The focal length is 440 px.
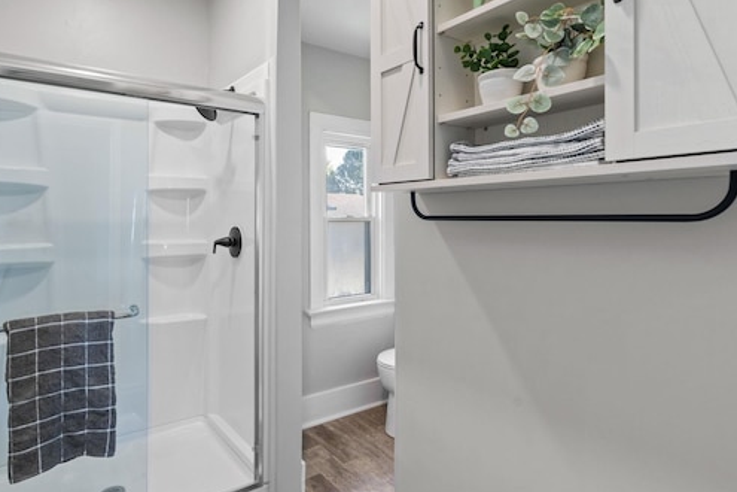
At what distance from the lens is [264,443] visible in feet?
6.46

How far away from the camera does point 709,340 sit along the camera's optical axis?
0.79m

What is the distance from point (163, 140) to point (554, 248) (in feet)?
5.37

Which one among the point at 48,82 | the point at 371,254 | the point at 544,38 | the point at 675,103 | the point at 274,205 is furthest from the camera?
the point at 371,254

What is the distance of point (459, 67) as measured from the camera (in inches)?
42.0

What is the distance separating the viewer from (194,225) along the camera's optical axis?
213 cm

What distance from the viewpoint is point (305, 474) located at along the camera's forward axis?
2.24 metres

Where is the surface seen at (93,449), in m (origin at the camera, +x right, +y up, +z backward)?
(-1.02, -0.75, -1.61)

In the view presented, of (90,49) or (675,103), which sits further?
(90,49)

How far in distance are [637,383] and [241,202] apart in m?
1.69

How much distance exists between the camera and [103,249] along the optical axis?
1.65 metres

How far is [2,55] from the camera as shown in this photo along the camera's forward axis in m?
1.29

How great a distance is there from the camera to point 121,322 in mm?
1714

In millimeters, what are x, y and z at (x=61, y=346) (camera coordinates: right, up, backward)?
(-1096, -357, -1516)

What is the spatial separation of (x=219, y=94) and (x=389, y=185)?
1090 millimetres

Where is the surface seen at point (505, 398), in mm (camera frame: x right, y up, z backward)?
(319, -357, -1095)

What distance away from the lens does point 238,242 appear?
2.09m

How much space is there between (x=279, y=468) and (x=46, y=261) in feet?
4.16

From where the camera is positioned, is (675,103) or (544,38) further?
(544,38)

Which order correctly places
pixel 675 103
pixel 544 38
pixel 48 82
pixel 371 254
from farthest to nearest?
1. pixel 371 254
2. pixel 48 82
3. pixel 544 38
4. pixel 675 103

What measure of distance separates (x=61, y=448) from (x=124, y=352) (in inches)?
14.5

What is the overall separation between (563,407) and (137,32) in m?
2.58

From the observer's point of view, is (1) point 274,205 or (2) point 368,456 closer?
(1) point 274,205
